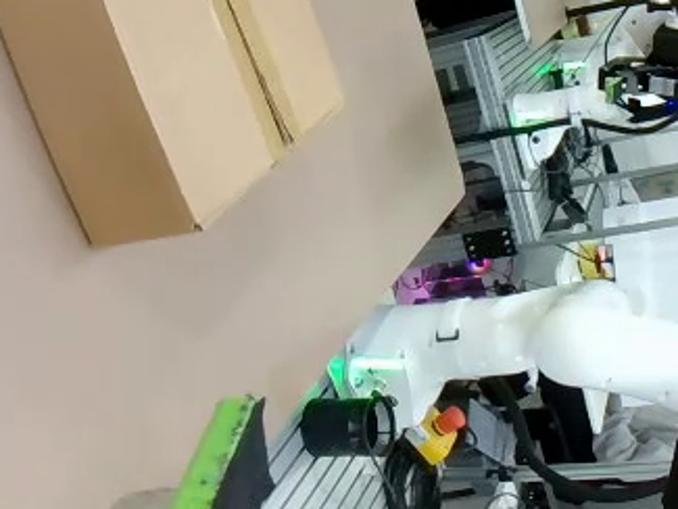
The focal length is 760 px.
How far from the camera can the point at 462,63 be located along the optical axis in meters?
1.916

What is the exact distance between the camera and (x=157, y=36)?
47.4 cm

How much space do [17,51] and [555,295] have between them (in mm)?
746

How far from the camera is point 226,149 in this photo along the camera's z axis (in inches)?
20.54

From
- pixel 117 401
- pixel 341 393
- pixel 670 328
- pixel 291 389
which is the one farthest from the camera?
pixel 341 393

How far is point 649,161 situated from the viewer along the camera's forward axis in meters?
2.998

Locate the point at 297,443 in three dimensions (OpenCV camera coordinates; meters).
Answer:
(-0.057, 0.247, 0.973)

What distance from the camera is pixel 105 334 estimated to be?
1.775 ft

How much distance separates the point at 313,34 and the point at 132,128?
0.761 feet

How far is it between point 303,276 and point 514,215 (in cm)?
133.1

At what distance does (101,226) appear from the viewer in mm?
525

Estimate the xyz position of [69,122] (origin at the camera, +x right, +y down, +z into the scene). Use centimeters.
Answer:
(-18.5, -8.9, 49.3)

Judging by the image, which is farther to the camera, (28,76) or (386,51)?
(386,51)

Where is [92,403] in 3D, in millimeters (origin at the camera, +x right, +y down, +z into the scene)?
(-178, 107, 520)

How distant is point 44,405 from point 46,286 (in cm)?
8.1

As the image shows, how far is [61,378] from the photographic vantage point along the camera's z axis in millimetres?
499

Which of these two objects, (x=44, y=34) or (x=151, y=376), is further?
(x=151, y=376)

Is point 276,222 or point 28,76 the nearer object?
point 28,76

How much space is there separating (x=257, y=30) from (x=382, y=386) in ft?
2.038

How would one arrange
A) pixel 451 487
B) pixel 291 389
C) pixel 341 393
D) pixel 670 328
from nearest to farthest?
pixel 291 389, pixel 670 328, pixel 341 393, pixel 451 487

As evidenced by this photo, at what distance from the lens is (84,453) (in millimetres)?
505

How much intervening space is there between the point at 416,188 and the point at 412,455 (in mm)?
420

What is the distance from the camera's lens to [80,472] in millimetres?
499
